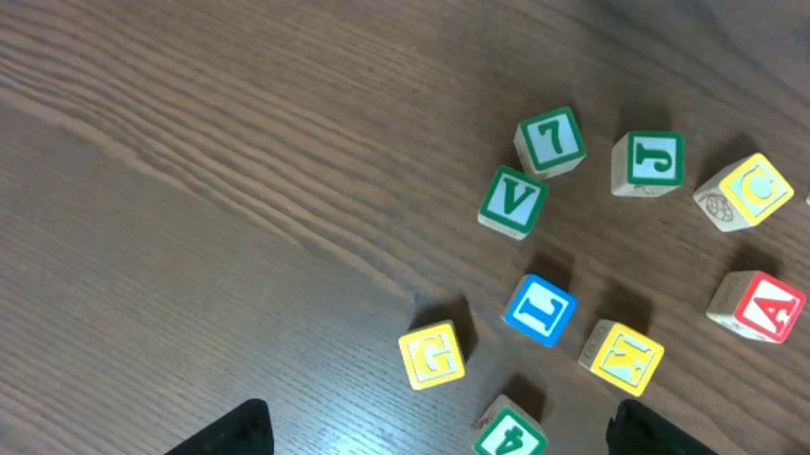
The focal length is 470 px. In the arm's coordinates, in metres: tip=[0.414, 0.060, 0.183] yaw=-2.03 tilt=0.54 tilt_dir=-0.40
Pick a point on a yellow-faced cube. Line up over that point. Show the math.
Yellow-faced cube: pixel (431, 354)
Going straight down, the gripper lands at: (445, 349)
Gap right in the image: about -0.008 m
Gap up in the image: about -0.003 m
Image right, in the arm's axes = (cos(yaw), sin(yaw)) = (cos(-2.03), sin(-2.03)) = (-0.443, -0.896)
Image up, in the arm's axes = (-sin(yaw), cos(yaw)) = (0.896, -0.443)
Move = gap right * image right + gap up * image up = -0.008 * (-0.443, -0.896) + (-0.003) * (0.896, -0.443) = (0.001, 0.008) m
New position = tip + move = (0.414, 0.060) + (0.001, 0.008) = (0.415, 0.068) m
Distance to move = sqrt(0.001^2 + 0.008^2) = 0.008 m
Lined up before moving (within 0.02 m)? 0.008 < 0.02, so yes
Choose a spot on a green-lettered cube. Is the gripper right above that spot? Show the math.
Green-lettered cube: pixel (515, 200)
Going straight down, the gripper lands at: (445, 349)
Gap right in the image: about 0.038 m
Gap up in the image: about 0.080 m
Image right, in the arm's axes = (cos(yaw), sin(yaw)) = (cos(-2.03), sin(-2.03)) = (-0.443, -0.896)
Image up, in the arm's axes = (-sin(yaw), cos(yaw)) = (0.896, -0.443)
Move = gap right * image right + gap up * image up = 0.038 * (-0.443, -0.896) + 0.080 * (0.896, -0.443) = (0.055, -0.069) m
New position = tip + move = (0.414, 0.060) + (0.055, -0.069) = (0.469, -0.009) m
Distance to move = sqrt(0.055^2 + (-0.069)^2) = 0.088 m
Lined up (within 0.02 m)? 0.088 >= 0.02, so no
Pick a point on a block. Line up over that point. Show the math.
Block: pixel (746, 190)
Going straight down, the gripper lands at: (445, 349)
Gap right in the image: about 0.162 m
Gap up in the image: about 0.086 m
Image right, in the arm's axes = (cos(yaw), sin(yaw)) = (cos(-2.03), sin(-2.03)) = (-0.443, -0.896)
Image up, in the arm's axes = (-sin(yaw), cos(yaw)) = (0.896, -0.443)
Move = gap right * image right + gap up * image up = 0.162 * (-0.443, -0.896) + 0.086 * (0.896, -0.443) = (0.005, -0.183) m
New position = tip + move = (0.414, 0.060) + (0.005, -0.183) = (0.419, -0.123) m
Distance to move = sqrt(0.005^2 + (-0.183)^2) = 0.183 m
Lined up before moving (within 0.02 m)? 0.183 >= 0.02, so no
